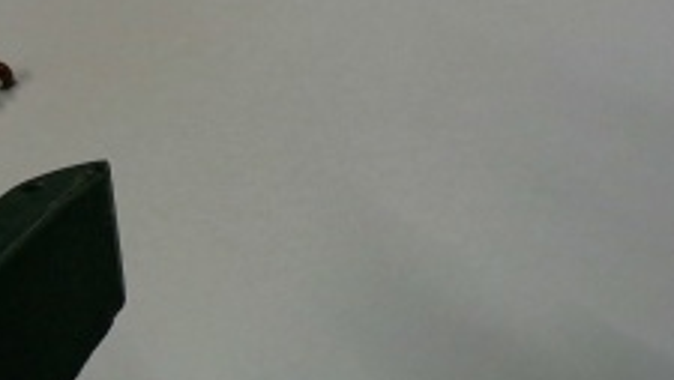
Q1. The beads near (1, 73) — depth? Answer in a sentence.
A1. In this image, the depth of the beads near (1, 73) is roughly 237 mm.

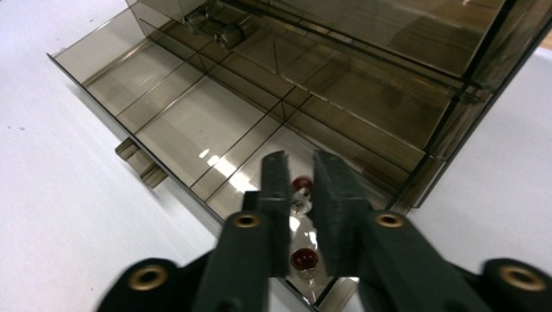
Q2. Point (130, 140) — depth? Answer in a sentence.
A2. In this image, the depth of point (130, 140) is roughly 151 mm.

